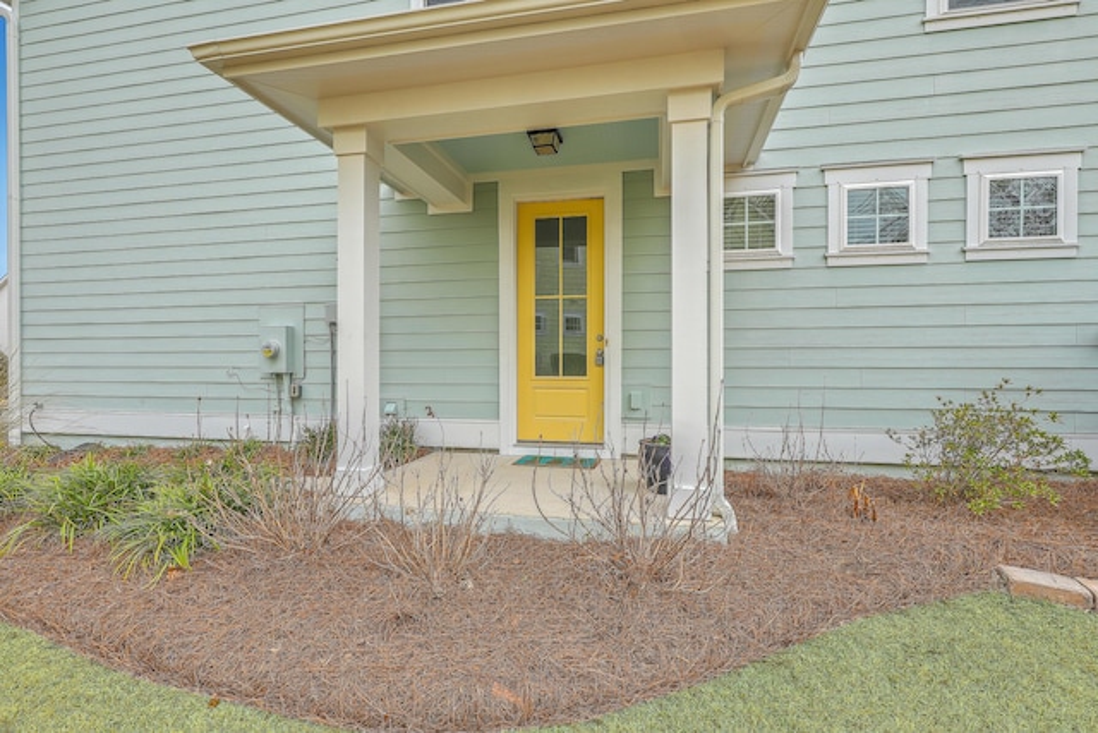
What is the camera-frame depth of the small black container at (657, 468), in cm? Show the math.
Opposite edges: (659, 435), (659, 494)
Actual size parallel to the image plane ~ 37.5 cm
Apparent size = 494 - 435 = 59 px
Focal length ~ 550 px
Distance = focal length * actual size / apparent size = 550 * 37.5 / 59 = 349.6 cm
